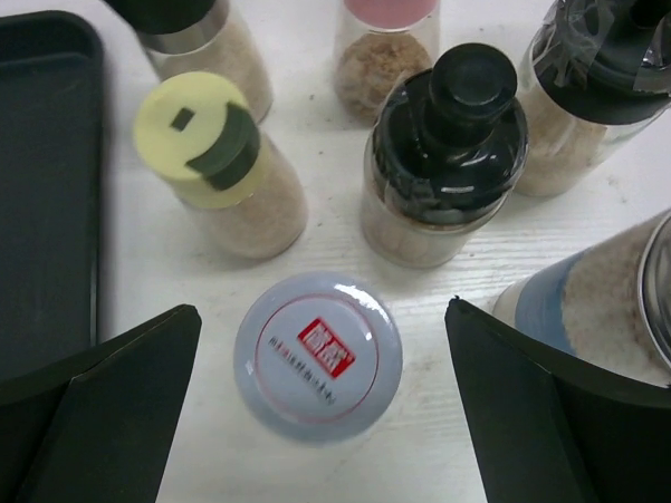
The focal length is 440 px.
From where the picture was taken, point x=363, y=116 is about 28.1cm away.
The camera is separated from point x=588, y=431 by 6.4cm.
Point x=494, y=134 has a depth from the camera of 15.3cm.
Measured from the camera, point x=77, y=462 is 8.0cm away.
Point x=494, y=134 and point x=77, y=462 sit about 15.0cm from each other.
